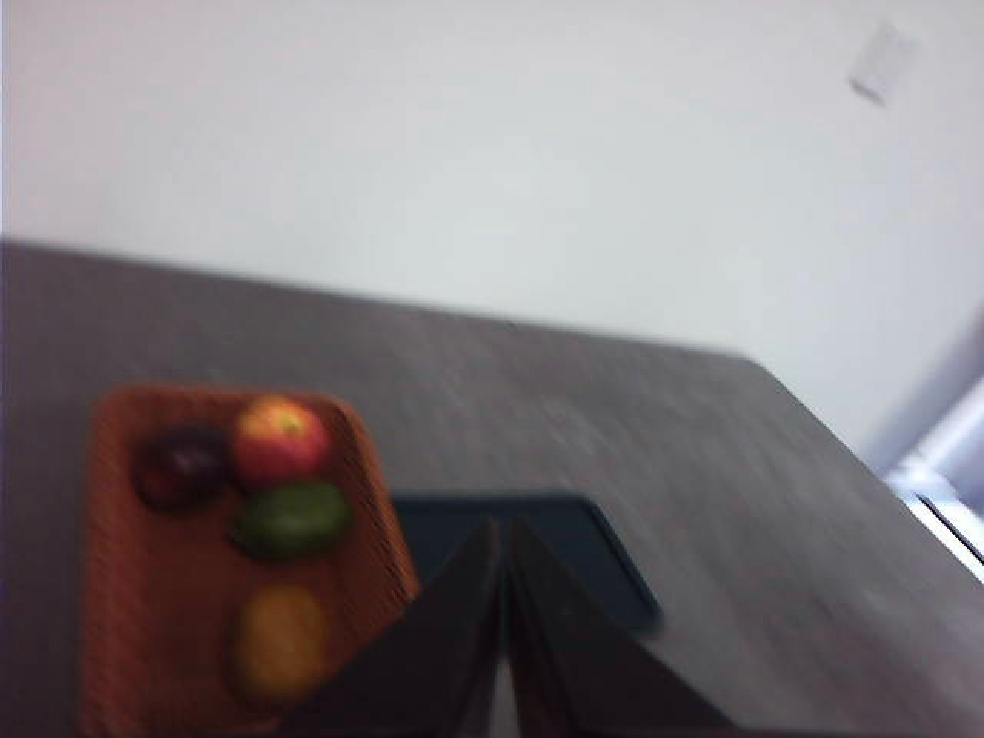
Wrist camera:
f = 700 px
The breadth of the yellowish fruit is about 6 centimetres.
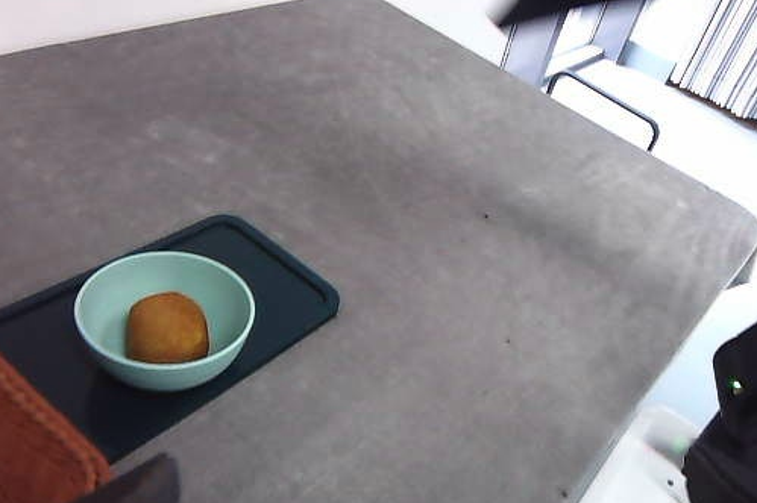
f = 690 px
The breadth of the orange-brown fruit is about 6 centimetres.
